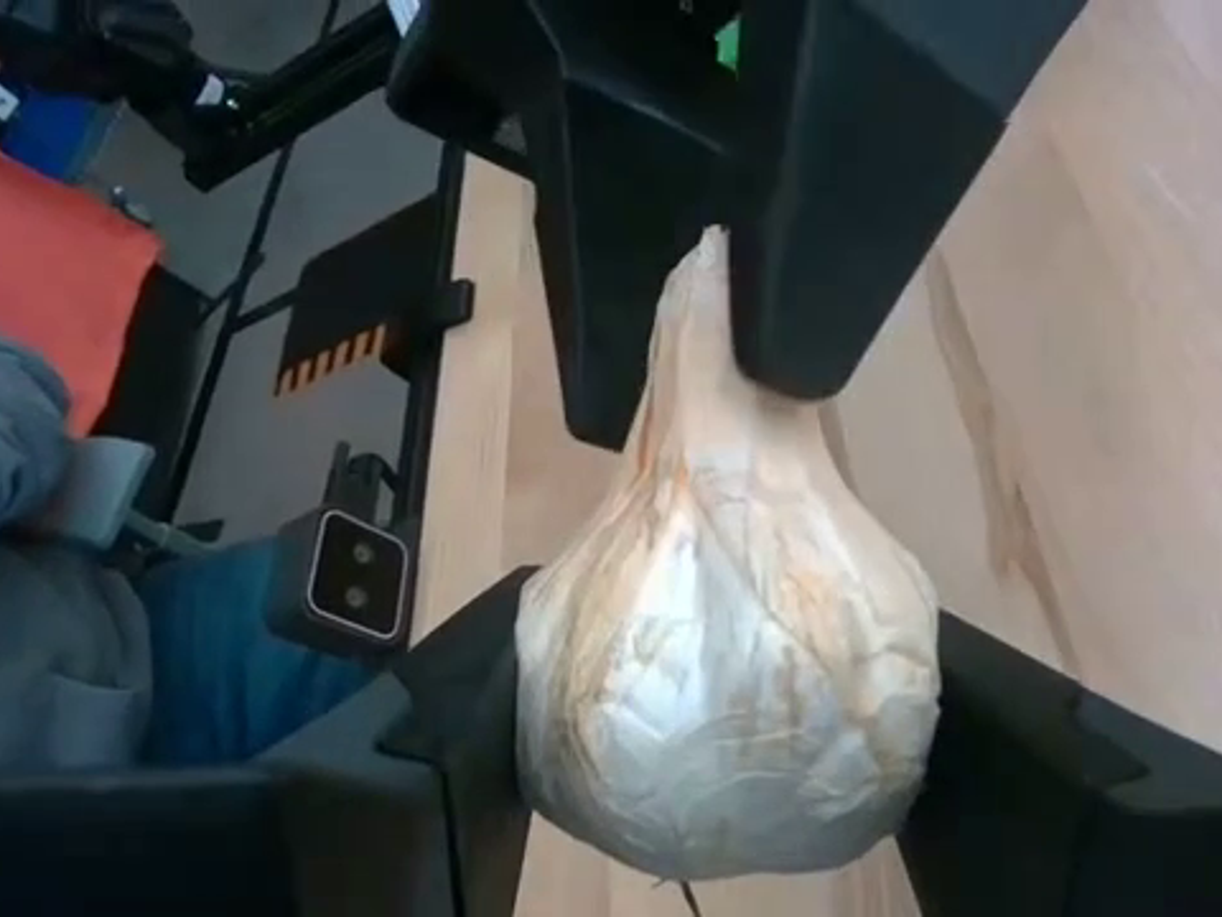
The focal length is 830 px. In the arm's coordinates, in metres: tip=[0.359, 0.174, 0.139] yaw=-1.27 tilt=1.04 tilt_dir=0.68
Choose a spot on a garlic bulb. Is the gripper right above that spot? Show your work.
Garlic bulb: pixel (726, 704)
Where the gripper would land: (716, 604)
Error right in the image ≈ 0.014 m
Error up in the image ≈ -0.022 m
Image right, in the arm's axes = (cos(yaw), sin(yaw)) = (cos(-1.27), sin(-1.27)) = (0.296, -0.955)
Image up, in the arm's axes = (-sin(yaw), cos(yaw)) = (0.955, 0.296)
Move = error right × image right + error up × image up = 0.014 × (0.296, -0.955) + (-0.022) × (0.955, 0.296) = (-0.017, -0.020) m
New position = tip + move = (0.359, 0.174) + (-0.017, -0.020) = (0.342, 0.154) m
Distance to move = √((-0.017)² + (-0.020)²) = 0.026 m
Lined up (within 0.02 m)? 0.026 ≥ 0.02, so no
